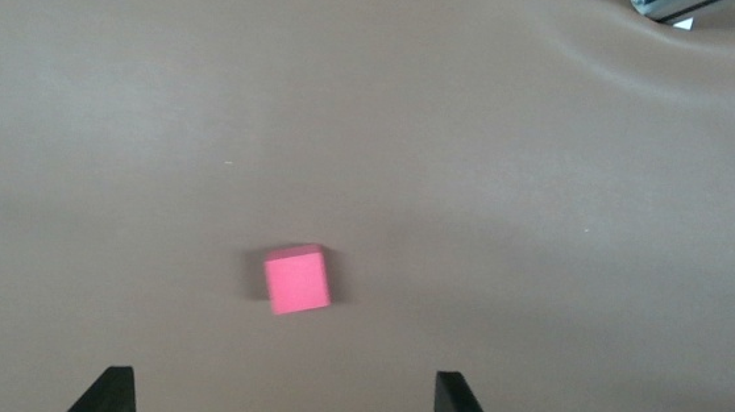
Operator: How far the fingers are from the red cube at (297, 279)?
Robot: 38 cm
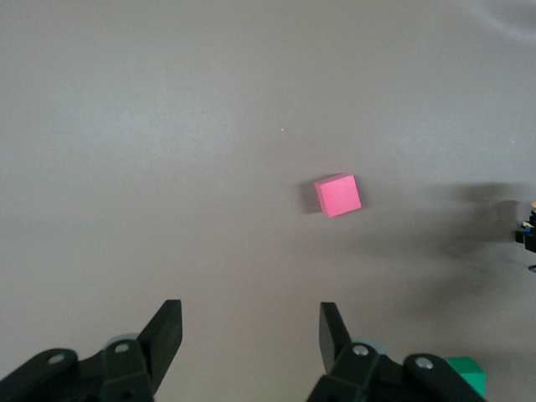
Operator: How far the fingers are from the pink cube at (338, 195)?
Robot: 42 cm
